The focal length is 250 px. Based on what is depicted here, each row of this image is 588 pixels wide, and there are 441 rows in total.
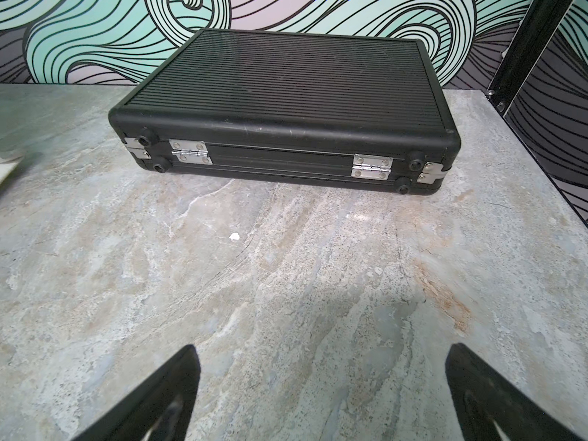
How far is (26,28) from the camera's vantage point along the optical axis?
15.41 inches

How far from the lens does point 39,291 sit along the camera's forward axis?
0.20m

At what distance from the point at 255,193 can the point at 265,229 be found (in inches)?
1.67

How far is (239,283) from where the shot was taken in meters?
0.20

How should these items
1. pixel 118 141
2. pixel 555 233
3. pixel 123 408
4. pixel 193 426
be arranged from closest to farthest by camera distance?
1. pixel 123 408
2. pixel 193 426
3. pixel 555 233
4. pixel 118 141

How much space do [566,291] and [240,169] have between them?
0.945 feet

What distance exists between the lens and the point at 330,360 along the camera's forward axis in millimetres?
159

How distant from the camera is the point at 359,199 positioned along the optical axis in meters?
0.24

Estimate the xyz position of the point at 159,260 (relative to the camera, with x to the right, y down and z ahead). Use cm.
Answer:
(-10.7, 3.0, 21.1)

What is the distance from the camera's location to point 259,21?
14.00 inches

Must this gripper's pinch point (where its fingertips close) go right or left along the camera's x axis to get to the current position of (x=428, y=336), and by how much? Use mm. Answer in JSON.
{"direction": "right", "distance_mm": 83}

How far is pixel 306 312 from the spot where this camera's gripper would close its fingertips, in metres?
0.08

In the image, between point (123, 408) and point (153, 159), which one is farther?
point (153, 159)

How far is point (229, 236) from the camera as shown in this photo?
0.724ft

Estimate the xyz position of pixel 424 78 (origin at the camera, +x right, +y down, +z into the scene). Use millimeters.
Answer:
(141, -143, 252)

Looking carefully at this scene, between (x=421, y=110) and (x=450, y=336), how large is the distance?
0.581ft

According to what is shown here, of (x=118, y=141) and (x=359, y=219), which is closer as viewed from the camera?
(x=359, y=219)

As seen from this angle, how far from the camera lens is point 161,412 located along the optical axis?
82 mm

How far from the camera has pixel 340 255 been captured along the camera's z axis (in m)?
0.20

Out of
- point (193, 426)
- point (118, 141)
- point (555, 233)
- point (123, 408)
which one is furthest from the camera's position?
point (118, 141)

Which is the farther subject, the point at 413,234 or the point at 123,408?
the point at 413,234

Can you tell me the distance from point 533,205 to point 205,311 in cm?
31.5

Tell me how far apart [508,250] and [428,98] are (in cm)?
14.8

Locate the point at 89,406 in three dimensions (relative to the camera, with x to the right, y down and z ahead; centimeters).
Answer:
(-11.7, 10.0, 15.7)

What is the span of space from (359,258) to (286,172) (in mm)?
99

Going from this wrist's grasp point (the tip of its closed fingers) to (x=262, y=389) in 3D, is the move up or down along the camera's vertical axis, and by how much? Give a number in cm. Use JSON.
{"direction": "down", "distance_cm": 4.6}

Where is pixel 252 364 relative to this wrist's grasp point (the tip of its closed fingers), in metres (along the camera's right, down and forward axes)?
(-0.036, 0.035, 0.067)
